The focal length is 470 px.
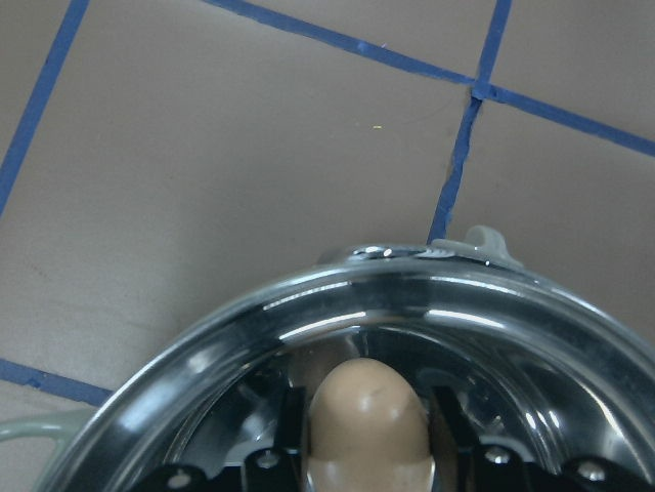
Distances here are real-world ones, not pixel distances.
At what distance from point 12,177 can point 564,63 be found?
1.110 ft

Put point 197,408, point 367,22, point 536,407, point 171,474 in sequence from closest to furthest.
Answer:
point 171,474
point 197,408
point 536,407
point 367,22

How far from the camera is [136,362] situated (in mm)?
255

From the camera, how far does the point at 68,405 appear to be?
25.0cm

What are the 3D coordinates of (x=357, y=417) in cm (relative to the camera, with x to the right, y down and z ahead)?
(0.7, 4.9, 13.3)

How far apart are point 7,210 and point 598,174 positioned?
0.348m

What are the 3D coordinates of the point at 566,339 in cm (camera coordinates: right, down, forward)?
(7.6, 3.1, 15.4)

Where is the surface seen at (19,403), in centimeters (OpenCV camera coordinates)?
(-16.4, 8.3, 24.7)

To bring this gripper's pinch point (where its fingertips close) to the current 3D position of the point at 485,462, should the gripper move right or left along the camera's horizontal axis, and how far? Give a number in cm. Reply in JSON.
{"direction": "right", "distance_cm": 2.3}

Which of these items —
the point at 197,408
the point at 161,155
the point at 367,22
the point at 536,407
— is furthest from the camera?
the point at 367,22

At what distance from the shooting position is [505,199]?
289 mm

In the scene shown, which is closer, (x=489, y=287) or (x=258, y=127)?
(x=489, y=287)

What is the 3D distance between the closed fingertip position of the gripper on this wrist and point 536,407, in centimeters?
6.5

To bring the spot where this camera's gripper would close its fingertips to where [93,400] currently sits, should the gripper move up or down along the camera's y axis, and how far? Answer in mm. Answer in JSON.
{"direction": "down", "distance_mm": 24}

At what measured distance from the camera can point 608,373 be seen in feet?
0.509

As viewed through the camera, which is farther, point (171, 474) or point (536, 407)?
point (536, 407)

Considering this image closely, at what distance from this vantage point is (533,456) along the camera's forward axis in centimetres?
12.4

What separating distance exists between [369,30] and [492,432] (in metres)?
0.236

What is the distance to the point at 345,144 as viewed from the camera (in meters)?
0.282

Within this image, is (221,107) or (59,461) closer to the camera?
(59,461)

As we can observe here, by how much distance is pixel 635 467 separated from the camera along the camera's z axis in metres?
0.163

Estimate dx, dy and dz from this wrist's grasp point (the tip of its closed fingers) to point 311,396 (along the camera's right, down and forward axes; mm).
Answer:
(-19, -5, 7)

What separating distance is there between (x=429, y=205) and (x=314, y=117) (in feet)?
0.283

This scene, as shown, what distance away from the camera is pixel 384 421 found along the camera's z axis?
133 millimetres

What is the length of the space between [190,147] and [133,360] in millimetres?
123

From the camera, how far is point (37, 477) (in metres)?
0.242

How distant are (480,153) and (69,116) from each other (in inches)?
9.52
